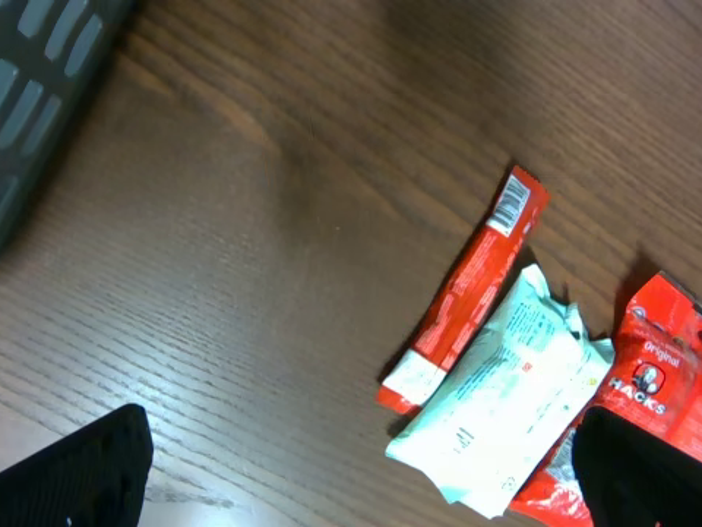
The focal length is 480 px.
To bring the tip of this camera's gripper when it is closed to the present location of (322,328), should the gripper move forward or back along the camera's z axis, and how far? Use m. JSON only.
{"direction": "forward", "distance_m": 0.169}

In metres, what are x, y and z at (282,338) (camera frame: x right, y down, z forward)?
(-0.037, 0.041, 0.261)

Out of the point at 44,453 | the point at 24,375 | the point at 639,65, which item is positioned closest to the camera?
the point at 44,453

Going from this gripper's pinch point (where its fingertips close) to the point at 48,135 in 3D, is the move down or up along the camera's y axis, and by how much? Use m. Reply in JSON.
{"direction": "up", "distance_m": 0.088}

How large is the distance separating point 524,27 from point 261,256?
0.203 meters

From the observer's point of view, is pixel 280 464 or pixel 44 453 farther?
pixel 280 464

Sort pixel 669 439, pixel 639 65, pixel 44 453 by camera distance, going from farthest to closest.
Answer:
1. pixel 639 65
2. pixel 669 439
3. pixel 44 453

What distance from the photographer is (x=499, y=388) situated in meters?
0.256

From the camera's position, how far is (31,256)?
238 millimetres

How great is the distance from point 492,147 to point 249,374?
189 millimetres

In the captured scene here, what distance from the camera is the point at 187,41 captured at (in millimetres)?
245

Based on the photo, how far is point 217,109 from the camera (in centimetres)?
24.9

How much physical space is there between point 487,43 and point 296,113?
0.392 feet

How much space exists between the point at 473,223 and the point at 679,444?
175mm

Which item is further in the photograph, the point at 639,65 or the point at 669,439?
the point at 639,65

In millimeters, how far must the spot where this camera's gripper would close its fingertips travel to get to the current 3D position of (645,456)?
51

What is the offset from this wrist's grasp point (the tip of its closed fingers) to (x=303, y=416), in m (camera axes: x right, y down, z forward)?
(-0.027, 0.051, 0.169)

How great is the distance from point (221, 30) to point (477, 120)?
0.487 feet

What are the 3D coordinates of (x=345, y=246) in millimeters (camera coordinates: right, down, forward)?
(-3, -9, 264)

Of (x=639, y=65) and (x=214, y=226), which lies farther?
(x=639, y=65)

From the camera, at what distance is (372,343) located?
0.882 ft

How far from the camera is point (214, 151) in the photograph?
0.820ft

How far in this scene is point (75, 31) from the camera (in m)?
0.175

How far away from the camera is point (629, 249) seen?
29.4 cm

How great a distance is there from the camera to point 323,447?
267mm

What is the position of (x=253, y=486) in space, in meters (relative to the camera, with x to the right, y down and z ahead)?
(-0.054, 0.123, 0.262)
